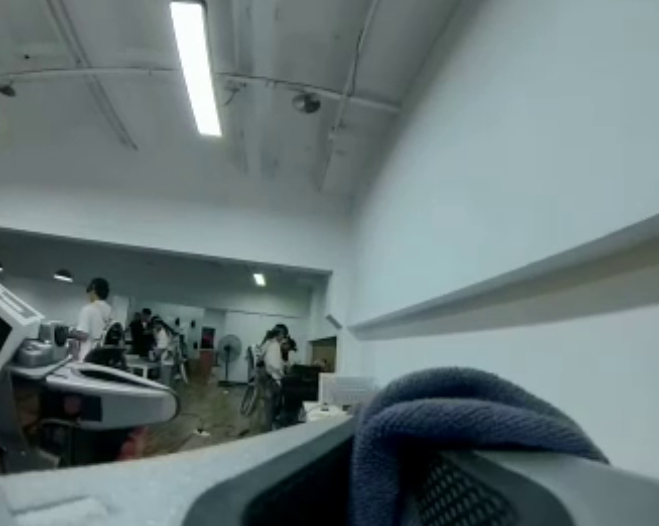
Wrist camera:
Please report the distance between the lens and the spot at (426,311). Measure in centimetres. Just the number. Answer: 172
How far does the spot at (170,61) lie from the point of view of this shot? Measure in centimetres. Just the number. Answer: 232
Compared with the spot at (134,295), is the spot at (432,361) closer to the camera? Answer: Yep
